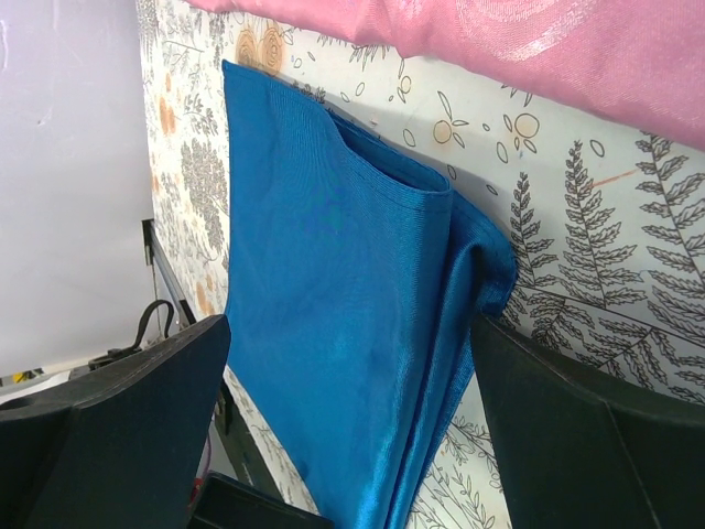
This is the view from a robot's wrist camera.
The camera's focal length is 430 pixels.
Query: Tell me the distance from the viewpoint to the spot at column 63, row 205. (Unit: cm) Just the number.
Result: 65.5
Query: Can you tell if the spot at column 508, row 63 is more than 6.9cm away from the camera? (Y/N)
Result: Y.
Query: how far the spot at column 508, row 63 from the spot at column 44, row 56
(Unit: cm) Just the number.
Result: 64.8
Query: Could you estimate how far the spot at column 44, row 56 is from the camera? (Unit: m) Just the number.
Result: 0.544
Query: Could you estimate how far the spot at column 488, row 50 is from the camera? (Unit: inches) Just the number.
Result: 4.6
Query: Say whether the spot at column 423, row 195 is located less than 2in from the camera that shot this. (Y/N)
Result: N.
